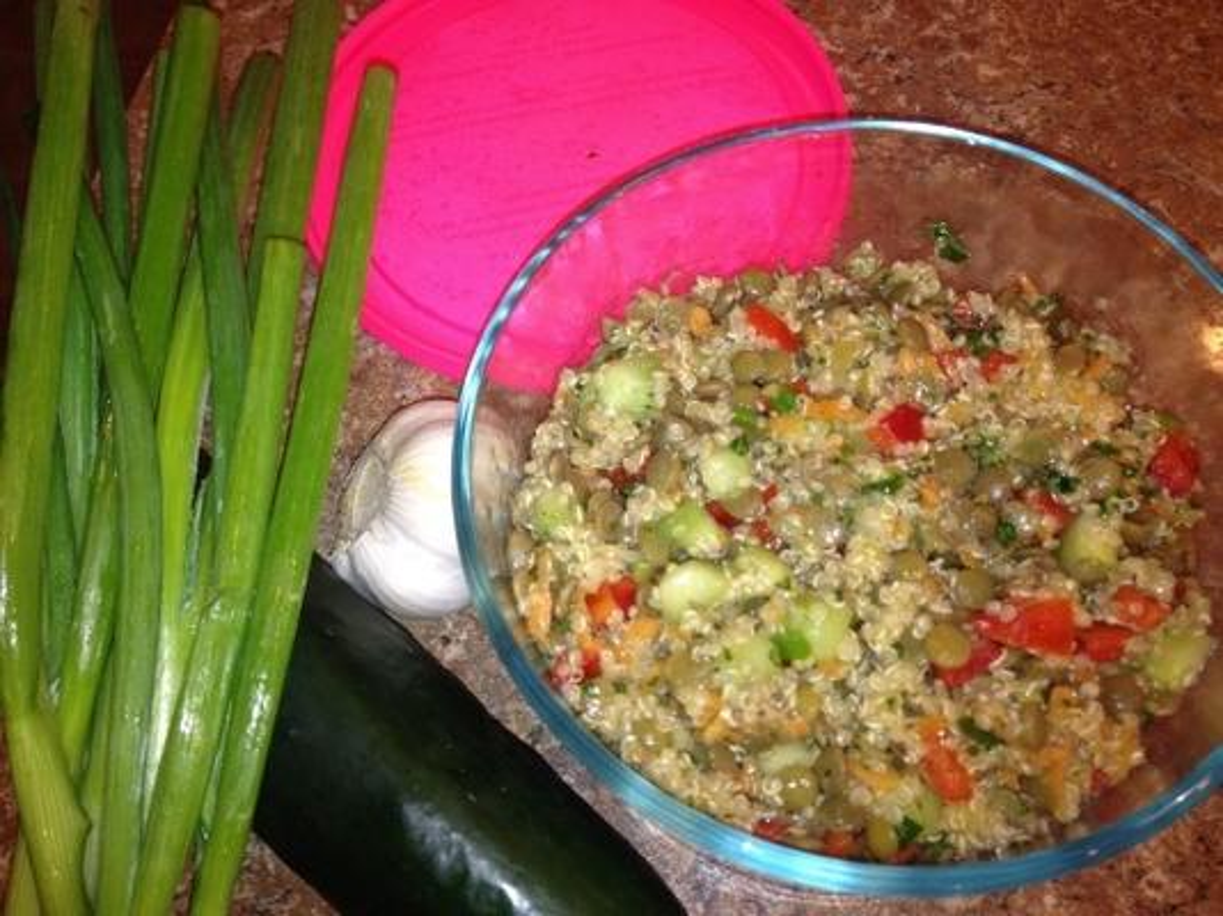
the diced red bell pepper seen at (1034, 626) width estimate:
0.5 inches.
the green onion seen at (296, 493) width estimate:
0.3 inches.
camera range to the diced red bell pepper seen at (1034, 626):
17.7 inches.
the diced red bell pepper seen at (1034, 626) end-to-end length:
0.9 inches.
